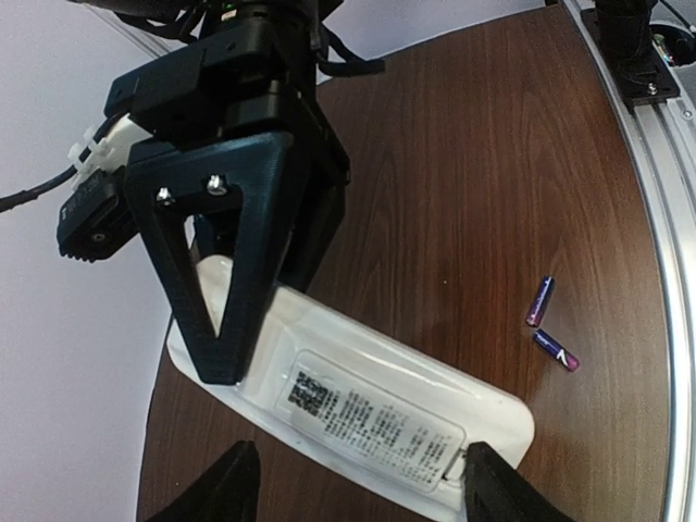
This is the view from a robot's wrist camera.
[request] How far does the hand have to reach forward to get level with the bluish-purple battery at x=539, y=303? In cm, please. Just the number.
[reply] 17.7
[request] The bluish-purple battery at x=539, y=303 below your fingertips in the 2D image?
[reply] no
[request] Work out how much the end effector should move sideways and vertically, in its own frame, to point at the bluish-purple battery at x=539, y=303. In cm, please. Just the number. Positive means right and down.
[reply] (14.6, 5.0)
